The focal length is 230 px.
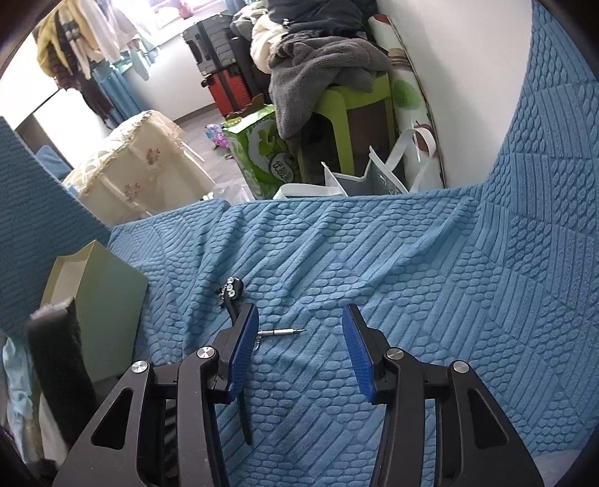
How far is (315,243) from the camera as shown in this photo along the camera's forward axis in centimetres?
25.2

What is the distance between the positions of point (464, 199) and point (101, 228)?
69.9 centimetres

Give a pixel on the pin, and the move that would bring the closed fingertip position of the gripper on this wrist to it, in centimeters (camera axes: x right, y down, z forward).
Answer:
[283,332], offset (-1.5, 4.2, 8.1)

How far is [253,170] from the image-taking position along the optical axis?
0.728 meters

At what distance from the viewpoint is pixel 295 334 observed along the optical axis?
0.210 m

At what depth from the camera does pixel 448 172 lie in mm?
473

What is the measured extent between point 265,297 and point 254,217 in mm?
113

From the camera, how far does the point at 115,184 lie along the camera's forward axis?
463mm

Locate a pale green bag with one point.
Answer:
(101, 300)

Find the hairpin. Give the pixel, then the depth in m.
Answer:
[235, 290], 0.231 m

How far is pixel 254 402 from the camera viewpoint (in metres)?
0.180

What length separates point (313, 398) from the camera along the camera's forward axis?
17.4cm

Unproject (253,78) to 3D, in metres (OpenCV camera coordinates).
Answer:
(-0.258, -0.990, 1.048)

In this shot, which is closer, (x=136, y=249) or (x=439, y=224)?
(x=439, y=224)

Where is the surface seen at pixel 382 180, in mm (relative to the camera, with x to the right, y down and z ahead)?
(200, -163, 503)

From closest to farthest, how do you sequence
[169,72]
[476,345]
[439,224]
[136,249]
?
[476,345] < [439,224] < [136,249] < [169,72]

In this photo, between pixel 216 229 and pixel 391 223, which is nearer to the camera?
pixel 391 223

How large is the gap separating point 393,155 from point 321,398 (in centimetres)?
47.3

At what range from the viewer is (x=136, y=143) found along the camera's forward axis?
0.525 m

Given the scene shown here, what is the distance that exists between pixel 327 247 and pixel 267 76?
1239 mm
